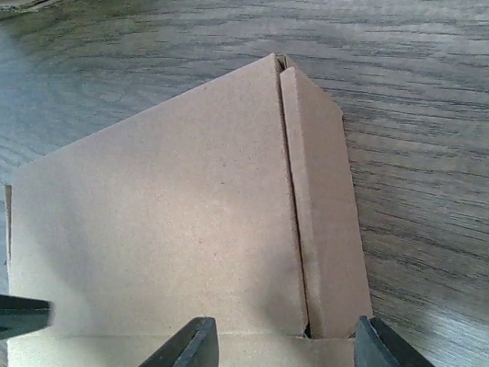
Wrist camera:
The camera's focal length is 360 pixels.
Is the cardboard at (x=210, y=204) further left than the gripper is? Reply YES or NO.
YES
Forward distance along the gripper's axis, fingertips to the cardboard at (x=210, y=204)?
The cardboard at (x=210, y=204) is 0.042 metres ahead.
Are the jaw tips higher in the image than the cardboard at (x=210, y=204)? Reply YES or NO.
NO.
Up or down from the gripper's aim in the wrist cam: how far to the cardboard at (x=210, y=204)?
Target offset 0.020 metres up.
